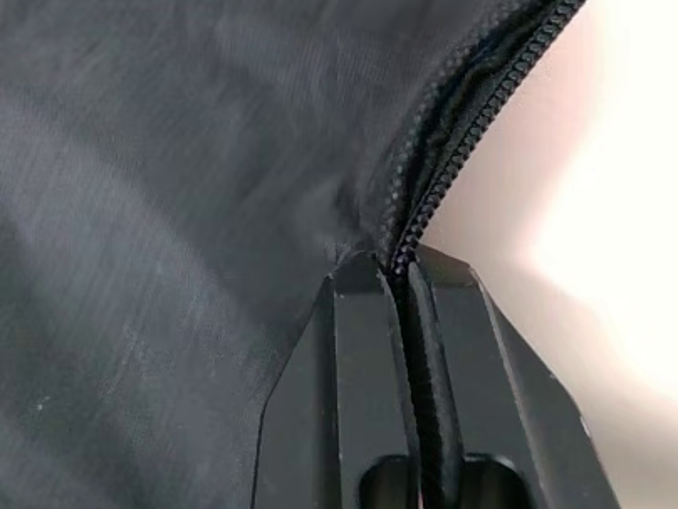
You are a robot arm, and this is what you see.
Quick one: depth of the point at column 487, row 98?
about 3.2 in
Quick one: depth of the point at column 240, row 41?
about 4.8 in
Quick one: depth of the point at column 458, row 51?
about 3.2 in
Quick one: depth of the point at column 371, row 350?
about 2.7 in
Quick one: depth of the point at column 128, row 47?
about 4.9 in
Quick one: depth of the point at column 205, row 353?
about 4.0 in
